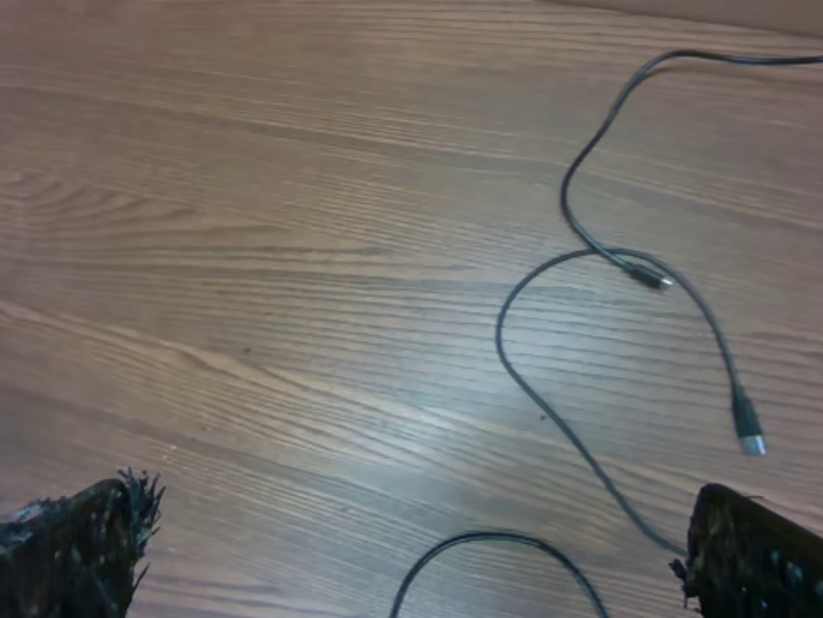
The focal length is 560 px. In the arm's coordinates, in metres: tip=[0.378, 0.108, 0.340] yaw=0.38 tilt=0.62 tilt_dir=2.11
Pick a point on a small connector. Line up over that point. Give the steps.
Small connector: pixel (642, 272)
Where the gripper would land: (471, 432)
Offset right in the picture: about 0.135 m
Offset up in the picture: about 0.125 m
Picture right, in the arm's axes = (cos(yaw), sin(yaw)) = (cos(0.38), sin(0.38)) = (0.929, 0.371)
Picture up, in the arm's axes = (-sin(yaw), cos(yaw)) = (-0.371, 0.929)
Move = offset right * picture right + offset up * picture up = 0.135 * (0.929, 0.371) + 0.125 * (-0.371, 0.929) = (0.079, 0.166) m
Goal = tip + move = (0.378, 0.108) + (0.079, 0.166) = (0.457, 0.274) m
Length of the move = sqrt(0.079^2 + 0.166^2) = 0.184 m
Lined up already (within 0.02 m)? 0.184 >= 0.02, so no
